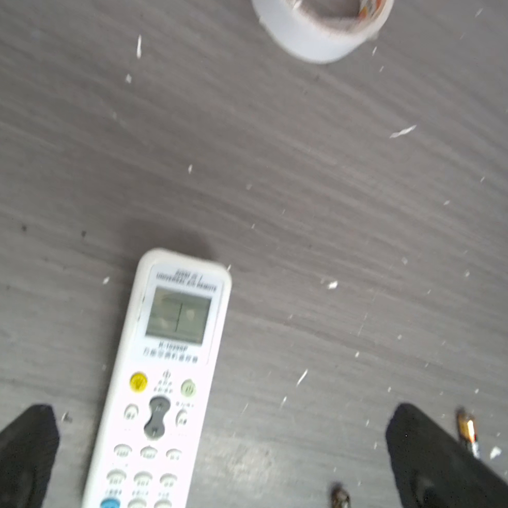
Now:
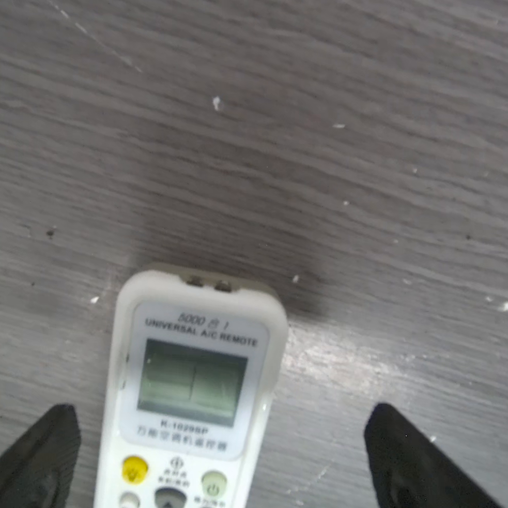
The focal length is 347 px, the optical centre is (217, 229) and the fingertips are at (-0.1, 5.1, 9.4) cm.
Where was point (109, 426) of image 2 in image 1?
[124, 349]
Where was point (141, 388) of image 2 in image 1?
[149, 321]
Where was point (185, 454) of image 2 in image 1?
[172, 367]
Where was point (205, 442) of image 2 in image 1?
[185, 357]
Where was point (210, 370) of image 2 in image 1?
[190, 308]
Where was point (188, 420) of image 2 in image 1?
[175, 342]
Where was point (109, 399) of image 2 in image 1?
[127, 328]
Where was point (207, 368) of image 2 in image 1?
[188, 307]
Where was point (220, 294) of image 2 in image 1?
[198, 260]
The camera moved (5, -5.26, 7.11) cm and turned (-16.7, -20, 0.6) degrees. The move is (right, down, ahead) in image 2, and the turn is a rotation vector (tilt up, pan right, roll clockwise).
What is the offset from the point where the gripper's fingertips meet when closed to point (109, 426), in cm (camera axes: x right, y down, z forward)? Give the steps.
Same point in image 1: (124, 349)
Lens distortion: small
Without the rotation = (124, 349) rotated by (16.7, 20, -0.6) degrees = (250, 241)
Shift in y = 241 − 426 = -185 px
Pixels from centre = 241 − 229 = 12 px
Depth = (focal length × move down − pixels from centre × move ahead) / shift = (347 × (-5.26) − 12 × 7.11) / (-185) = (-1825.22 − 85.32) / (-185) = -1910.54 / (-185) = 10.3 cm
Right of the camera ≈ -3.2 cm
Down from the camera ≈ 5.4 cm
From the fingertips = (right, down, depth) − fingertips = (-3.2, 5.4, 10.3) − (-0.1, 5.1, 9.4) = (-3.1, 0.3, 0.9) cm
Between the fingers? maybe
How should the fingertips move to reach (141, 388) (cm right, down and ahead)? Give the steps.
Same point in image 1: (149, 321)
Lens distortion: small
Without the rotation = (149, 321) rotated by (16.7, 20, -0.6) degrees = (273, 217)
Shift in y = 217 − 388 = -171 px
Pixels from centre = 217 − 229 = -12 px
Depth = (focal length × move down − pixels from centre × move ahead) / shift = (347 × (-5.26) − (-12) × 7.11) / (-171) = (-1825.22 − (-85.32)) / (-171) = -1739.9 / (-171) = 10.2 cm
Right of the camera ≈ -2.2 cm
Down from the camera ≈ 4.4 cm
From the fingertips = (right, down, depth) − fingertips = (-2.2, 4.4, 10.2) − (-0.1, 5.1, 9.4) = (-2.1, -0.7, 0.8) cm
Between the fingers? maybe
